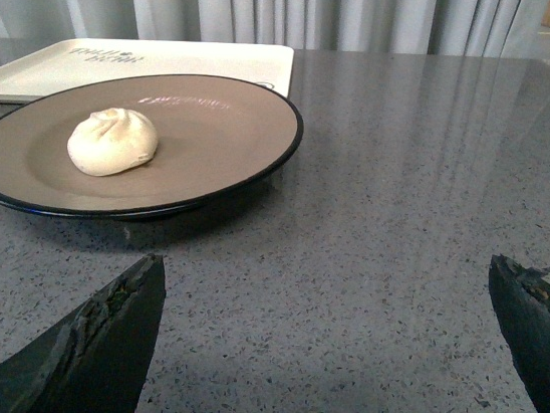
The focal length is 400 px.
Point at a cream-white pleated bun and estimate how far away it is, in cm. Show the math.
Pixel: (115, 141)
Endpoints: (69, 154), (153, 126)
Span in pixels = √((153 - 69)² + (154 - 126)²) = 89 px
Actual span ≈ 5.8 cm
Distance from the camera = focal length · actual span / span in pixels = 400 · 5.8 / 89 = 26.1 cm
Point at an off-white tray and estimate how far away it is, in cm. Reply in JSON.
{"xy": [70, 63], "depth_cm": 59.9}
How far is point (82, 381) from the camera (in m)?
0.067
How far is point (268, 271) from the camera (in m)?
0.232
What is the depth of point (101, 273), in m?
0.227
